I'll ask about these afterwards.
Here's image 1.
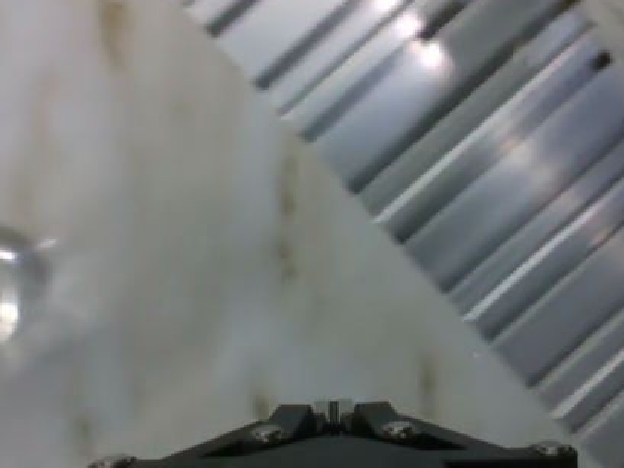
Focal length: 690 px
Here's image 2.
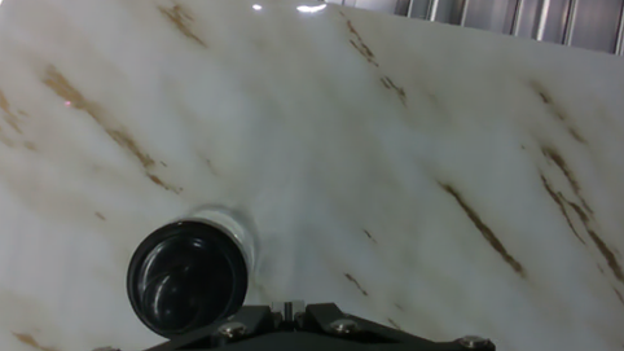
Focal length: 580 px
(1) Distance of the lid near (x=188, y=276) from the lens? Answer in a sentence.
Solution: It's roughly 301mm from the lens.
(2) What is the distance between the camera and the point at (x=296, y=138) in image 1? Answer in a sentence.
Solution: I'd estimate 381mm.
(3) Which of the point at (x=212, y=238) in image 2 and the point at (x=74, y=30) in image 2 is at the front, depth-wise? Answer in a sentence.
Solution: That would be the point at (x=212, y=238) in image 2.
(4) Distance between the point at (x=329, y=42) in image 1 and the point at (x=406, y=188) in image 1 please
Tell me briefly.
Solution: Looks like 92mm.
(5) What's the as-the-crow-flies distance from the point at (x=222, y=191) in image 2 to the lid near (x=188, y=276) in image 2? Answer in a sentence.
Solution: It comes to 122mm.
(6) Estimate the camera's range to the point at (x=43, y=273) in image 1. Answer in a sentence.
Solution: It's roughly 380mm from the lens.
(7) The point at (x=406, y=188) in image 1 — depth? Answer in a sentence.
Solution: It's 387mm away.
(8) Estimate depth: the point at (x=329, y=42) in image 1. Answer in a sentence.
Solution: The point at (x=329, y=42) in image 1 sits about 381mm away.
